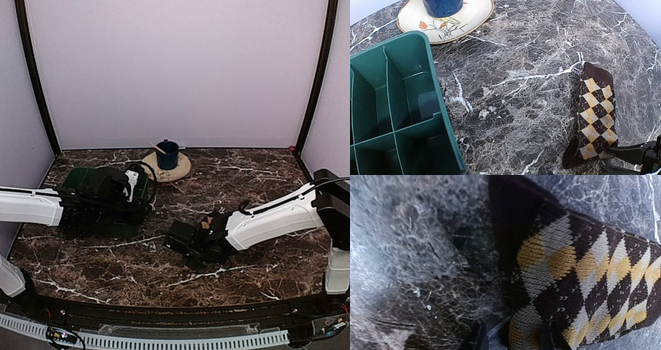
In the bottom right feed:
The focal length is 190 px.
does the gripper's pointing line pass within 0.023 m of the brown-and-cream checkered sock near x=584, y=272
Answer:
No
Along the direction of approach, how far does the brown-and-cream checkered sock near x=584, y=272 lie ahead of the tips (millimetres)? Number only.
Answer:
19
